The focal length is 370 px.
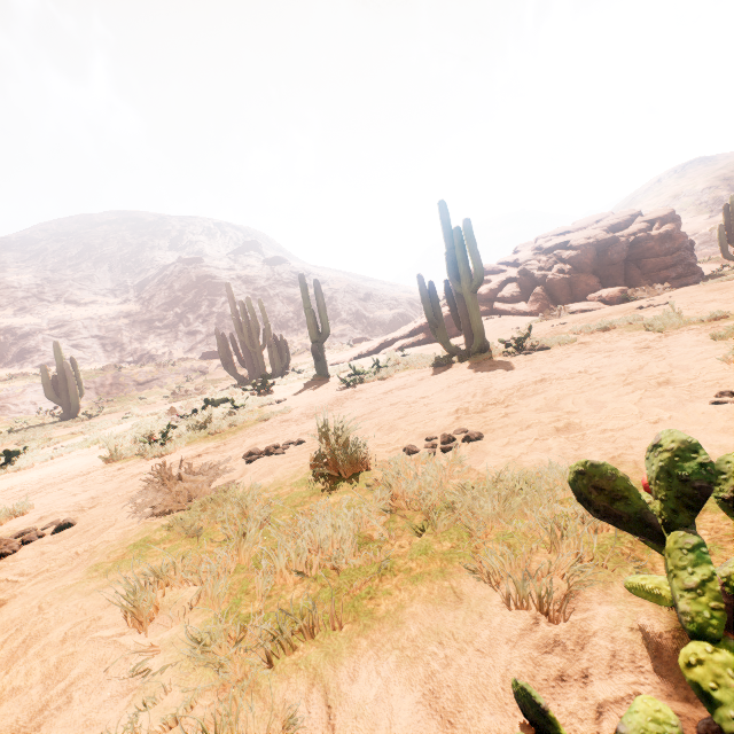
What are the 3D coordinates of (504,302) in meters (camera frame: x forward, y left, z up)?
(19.50, -7.28, 3.44)

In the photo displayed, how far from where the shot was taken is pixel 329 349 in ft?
104

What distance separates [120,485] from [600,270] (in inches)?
763

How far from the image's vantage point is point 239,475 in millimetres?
3719

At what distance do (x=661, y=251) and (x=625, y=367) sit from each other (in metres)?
16.9

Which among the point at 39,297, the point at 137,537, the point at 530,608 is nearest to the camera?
the point at 530,608

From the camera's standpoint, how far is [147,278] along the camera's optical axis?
6644 cm

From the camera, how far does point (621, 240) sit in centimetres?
1664

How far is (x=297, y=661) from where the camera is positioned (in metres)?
1.26

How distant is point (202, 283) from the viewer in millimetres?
57188

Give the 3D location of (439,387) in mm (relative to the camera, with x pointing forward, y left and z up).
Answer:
(5977, -1186, -327)

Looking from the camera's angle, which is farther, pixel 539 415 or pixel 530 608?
pixel 539 415

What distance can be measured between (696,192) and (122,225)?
106 metres

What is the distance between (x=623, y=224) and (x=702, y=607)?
23.0 meters

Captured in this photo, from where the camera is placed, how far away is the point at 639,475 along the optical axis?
6.38 ft

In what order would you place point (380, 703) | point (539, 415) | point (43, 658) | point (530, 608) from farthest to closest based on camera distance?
1. point (539, 415)
2. point (43, 658)
3. point (530, 608)
4. point (380, 703)

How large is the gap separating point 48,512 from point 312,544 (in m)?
3.88

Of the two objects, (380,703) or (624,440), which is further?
(624,440)

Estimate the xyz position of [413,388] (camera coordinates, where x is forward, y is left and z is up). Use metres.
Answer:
(6.33, -0.80, -0.37)

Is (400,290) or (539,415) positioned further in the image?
(400,290)

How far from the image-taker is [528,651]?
43.8 inches

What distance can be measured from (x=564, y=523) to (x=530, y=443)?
3.61 feet

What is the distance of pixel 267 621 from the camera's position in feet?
4.74
